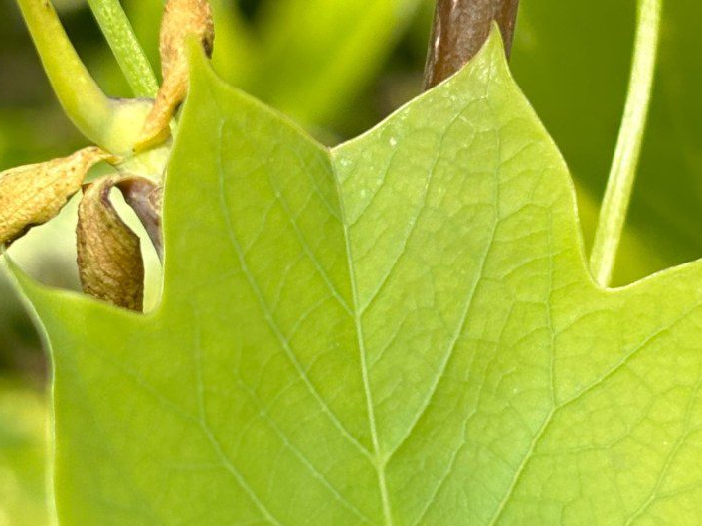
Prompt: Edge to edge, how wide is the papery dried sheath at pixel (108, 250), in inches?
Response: 0.4 inches

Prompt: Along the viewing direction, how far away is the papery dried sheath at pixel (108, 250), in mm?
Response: 288 millimeters

